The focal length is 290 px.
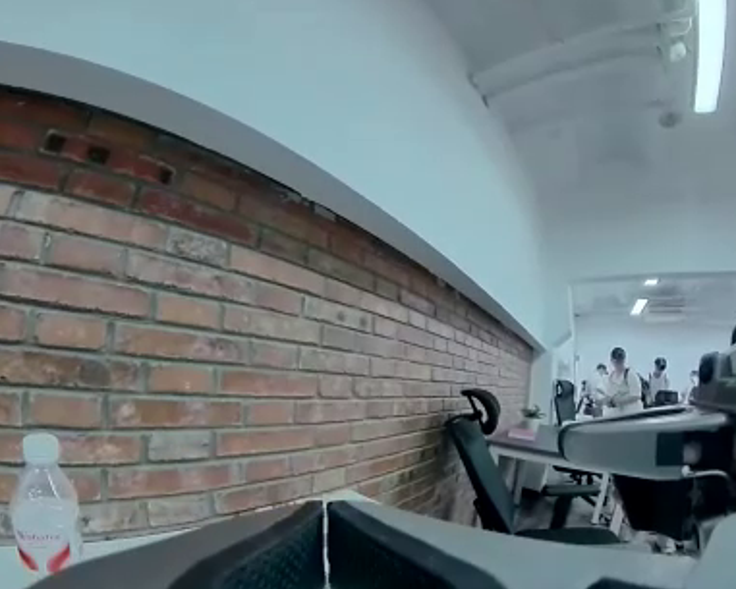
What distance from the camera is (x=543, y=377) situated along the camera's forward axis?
2536 millimetres

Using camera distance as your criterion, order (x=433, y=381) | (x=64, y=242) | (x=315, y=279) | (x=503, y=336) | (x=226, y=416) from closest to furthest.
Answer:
(x=64, y=242), (x=226, y=416), (x=315, y=279), (x=433, y=381), (x=503, y=336)

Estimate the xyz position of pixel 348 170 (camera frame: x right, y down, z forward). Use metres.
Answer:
(-0.034, -0.252, 0.594)

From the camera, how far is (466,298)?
4.496ft

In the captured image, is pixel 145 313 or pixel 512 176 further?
pixel 512 176

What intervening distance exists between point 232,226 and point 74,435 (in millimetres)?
449

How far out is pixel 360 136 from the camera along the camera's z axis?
644mm

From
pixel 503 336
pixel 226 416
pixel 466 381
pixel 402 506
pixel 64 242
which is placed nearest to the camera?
pixel 64 242

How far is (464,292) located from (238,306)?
94.6cm

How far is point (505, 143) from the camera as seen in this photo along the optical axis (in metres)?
1.966

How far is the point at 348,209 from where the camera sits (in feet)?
2.211

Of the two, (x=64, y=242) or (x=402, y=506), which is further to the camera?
(x=402, y=506)

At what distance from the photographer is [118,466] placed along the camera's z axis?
29.1 cm

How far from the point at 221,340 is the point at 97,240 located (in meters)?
0.264

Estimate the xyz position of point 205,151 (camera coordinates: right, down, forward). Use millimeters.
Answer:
(-296, -289, 502)

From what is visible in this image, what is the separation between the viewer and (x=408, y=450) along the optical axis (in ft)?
2.892

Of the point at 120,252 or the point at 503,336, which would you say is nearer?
the point at 120,252

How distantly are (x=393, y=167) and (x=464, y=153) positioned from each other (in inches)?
25.10

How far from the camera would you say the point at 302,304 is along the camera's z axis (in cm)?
62.8

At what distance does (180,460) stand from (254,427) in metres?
0.153

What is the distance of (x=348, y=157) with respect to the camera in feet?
1.967

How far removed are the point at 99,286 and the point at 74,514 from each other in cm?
32.5

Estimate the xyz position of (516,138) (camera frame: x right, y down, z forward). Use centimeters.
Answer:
(127.5, -136.4, 238.6)
